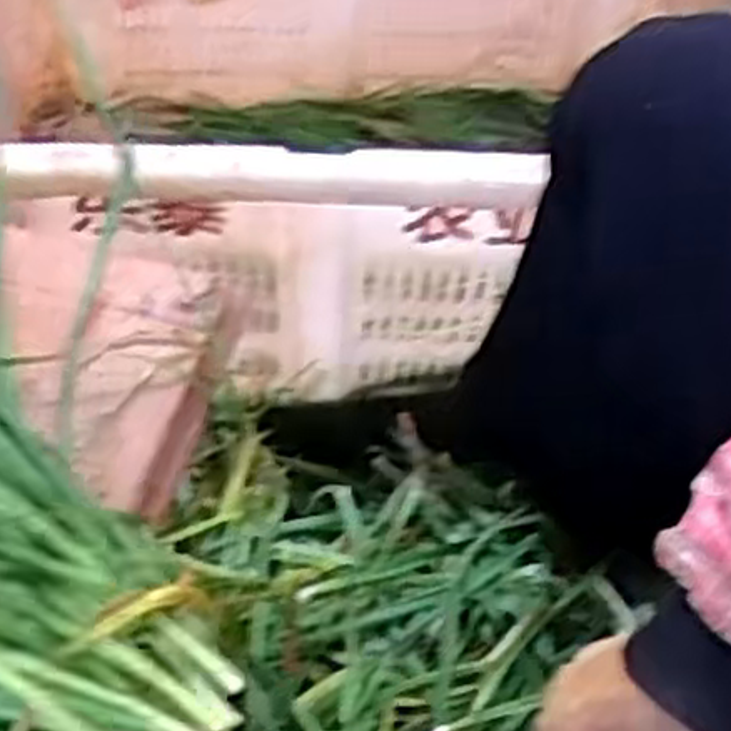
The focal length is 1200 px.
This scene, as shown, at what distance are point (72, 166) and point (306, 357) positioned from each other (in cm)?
23.0

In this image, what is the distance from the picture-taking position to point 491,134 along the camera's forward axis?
1104 mm

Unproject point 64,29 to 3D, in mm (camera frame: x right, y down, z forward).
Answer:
(-271, -302, 1071)

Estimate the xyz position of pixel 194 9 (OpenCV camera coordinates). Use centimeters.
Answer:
(-15.2, -31.5, 106.4)

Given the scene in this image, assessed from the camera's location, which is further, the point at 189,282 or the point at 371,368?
the point at 371,368

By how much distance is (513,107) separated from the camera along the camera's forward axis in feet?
3.66

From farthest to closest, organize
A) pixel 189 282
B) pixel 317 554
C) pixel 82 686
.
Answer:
pixel 317 554 → pixel 189 282 → pixel 82 686

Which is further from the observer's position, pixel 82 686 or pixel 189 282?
pixel 189 282

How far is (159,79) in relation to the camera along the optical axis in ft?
3.65

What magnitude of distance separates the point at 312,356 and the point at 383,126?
380 mm

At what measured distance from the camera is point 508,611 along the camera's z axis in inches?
22.98

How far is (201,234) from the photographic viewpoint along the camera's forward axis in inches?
27.12

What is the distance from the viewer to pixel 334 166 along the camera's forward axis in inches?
24.56

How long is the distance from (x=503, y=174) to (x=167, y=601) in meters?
0.33

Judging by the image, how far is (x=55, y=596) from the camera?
0.38m

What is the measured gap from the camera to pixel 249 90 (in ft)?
3.69

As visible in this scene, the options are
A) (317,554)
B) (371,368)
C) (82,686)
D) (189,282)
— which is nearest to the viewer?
(82,686)

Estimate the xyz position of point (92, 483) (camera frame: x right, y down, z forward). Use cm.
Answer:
(-11.0, 4.8, 48.0)

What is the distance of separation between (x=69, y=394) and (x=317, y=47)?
26.22 inches

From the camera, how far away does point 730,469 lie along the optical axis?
1.514ft

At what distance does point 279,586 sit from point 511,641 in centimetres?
12.1

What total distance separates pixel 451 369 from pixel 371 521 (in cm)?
20.4
